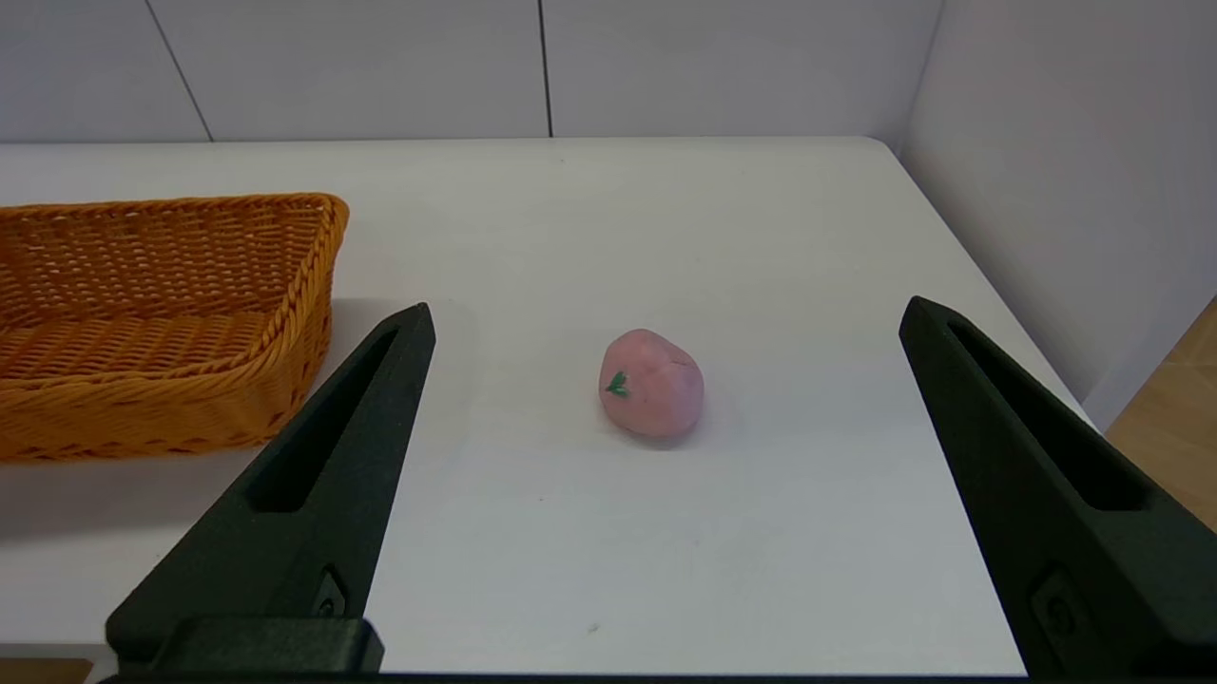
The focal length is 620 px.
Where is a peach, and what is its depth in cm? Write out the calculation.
Pixel: (652, 383)
Edges: (602, 363), (701, 412)
Span in the image = √((701 − 602)² + (412 − 363)²) = 110 px
True span ≈ 5.8 cm
Depth = focal length × true span / span in the image = 620 × 5.8 / 110 = 32.7 cm
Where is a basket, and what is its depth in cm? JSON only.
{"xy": [163, 324], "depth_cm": 41.1}
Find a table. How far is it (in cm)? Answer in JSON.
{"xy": [666, 551], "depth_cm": 27.6}
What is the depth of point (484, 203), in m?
0.551
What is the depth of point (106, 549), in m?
0.284
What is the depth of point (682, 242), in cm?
48.9
